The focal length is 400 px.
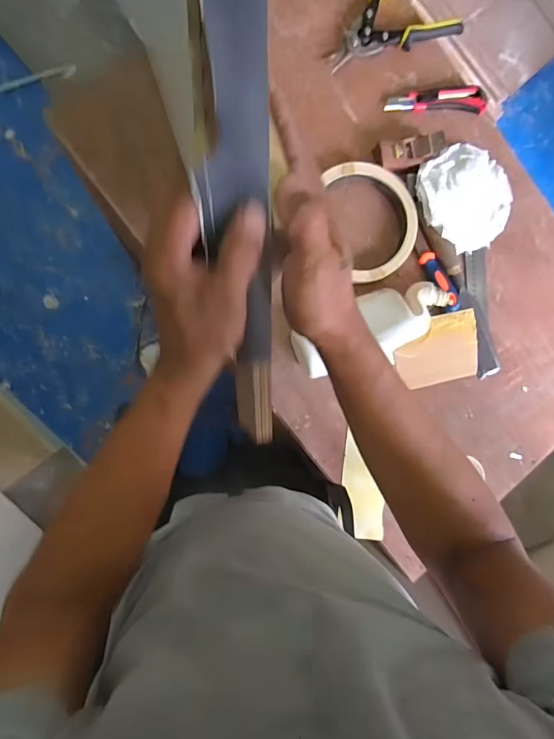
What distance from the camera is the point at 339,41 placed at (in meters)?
0.669

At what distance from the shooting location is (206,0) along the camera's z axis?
0.646ft

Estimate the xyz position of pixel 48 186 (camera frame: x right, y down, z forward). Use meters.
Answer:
(-0.752, -0.595, 1.316)

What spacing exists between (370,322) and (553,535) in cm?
96.7

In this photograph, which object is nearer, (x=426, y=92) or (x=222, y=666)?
(x=222, y=666)

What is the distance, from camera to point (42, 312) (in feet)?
4.244

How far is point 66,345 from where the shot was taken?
1304 millimetres

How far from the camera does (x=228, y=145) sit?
240 millimetres

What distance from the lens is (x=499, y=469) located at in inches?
27.27

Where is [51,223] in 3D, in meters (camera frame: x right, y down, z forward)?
(-0.747, -0.480, 1.323)

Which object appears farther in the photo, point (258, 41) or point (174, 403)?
point (174, 403)

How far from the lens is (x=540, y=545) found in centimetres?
115.6

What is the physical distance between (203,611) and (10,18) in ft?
5.945

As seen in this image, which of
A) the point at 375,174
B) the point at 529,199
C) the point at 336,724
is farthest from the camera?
the point at 529,199

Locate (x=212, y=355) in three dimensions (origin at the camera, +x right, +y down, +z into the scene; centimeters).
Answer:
(-4.8, -0.9, 29.3)

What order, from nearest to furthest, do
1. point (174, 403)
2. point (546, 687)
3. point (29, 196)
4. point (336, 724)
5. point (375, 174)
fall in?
point (336, 724), point (546, 687), point (174, 403), point (375, 174), point (29, 196)

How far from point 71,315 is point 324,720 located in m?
1.385

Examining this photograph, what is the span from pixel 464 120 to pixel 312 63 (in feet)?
0.900

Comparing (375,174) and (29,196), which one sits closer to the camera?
(375,174)

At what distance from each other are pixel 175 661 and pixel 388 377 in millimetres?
242

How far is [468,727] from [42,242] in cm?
154.2

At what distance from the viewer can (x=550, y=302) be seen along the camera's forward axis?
0.728m

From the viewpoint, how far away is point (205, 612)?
0.897 ft
